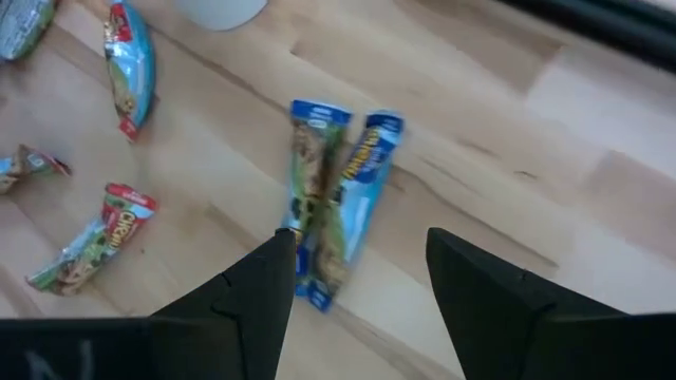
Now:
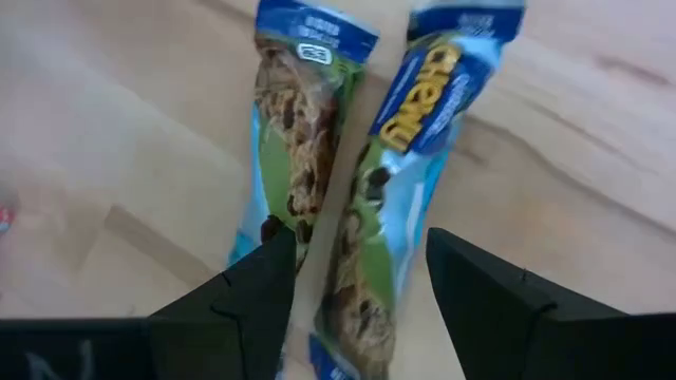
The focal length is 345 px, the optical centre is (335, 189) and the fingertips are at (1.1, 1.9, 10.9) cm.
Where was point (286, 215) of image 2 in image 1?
[301, 196]
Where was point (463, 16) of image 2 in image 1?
[386, 119]
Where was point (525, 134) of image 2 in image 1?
[423, 177]
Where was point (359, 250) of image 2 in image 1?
[329, 224]
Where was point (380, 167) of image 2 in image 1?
[340, 185]
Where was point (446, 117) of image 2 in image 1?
[371, 165]
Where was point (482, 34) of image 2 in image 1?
[392, 128]
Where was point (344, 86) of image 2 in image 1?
[332, 136]
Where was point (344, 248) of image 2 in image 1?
[322, 223]
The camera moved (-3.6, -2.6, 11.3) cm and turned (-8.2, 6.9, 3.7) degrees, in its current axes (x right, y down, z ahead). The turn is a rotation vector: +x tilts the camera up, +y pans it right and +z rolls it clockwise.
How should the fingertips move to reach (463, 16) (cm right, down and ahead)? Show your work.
In image 1: (386, 119)
Lens distortion: small
Without the rotation = (386, 119) rotated by (8.2, -6.9, -3.7) degrees = (339, 65)
Shift in x = 339 - 463 = -124 px
Pixels from centre = 339 - 335 = 4 px
Depth = (focal length * move right - pixels from centre * move ahead) / shift = (345 * (-3.6) - 4 * 11.3) / (-124) = (-1242 - 45.2) / (-124) = -1287.2 / (-124) = 10.4 cm
Right of the camera = (x - centre x) * depth / focal length = (463 - 335) * 10.4 / 345 = 3.9 cm
Down from the camera = (y - centre y) * depth / focal length = (16 - 189) * 10.4 / 345 = -5.2 cm
Offset = (right, down, depth) - fingertips = (3.9, -5.2, 10.4) - (1.1, 1.9, 10.9) = (2.8, -7.1, -0.5) cm
Would the fingertips close on that exact spot? no
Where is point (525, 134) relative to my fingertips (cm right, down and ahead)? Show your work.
In image 1: (423, 177)
Lens distortion: small
Without the rotation = (423, 177) rotated by (8.2, -6.9, -3.7) degrees = (378, 123)
Shift in x = 378 - 525 = -147 px
Pixels from centre = 378 - 335 = 43 px
Depth = (focal length * move right - pixels from centre * move ahead) / shift = (345 * (-3.6) - 43 * 11.3) / (-147) = (-1242 - 485.9) / (-147) = -1727.9 / (-147) = 11.8 cm
Right of the camera = (x - centre x) * depth / focal length = (525 - 335) * 11.8 / 345 = 6.5 cm
Down from the camera = (y - centre y) * depth / focal length = (134 - 189) * 11.8 / 345 = -1.9 cm
Offset = (right, down, depth) - fingertips = (6.5, -1.9, 11.8) - (1.1, 1.9, 10.9) = (5.4, -3.8, 0.9) cm
Would the fingertips close on that exact spot? no
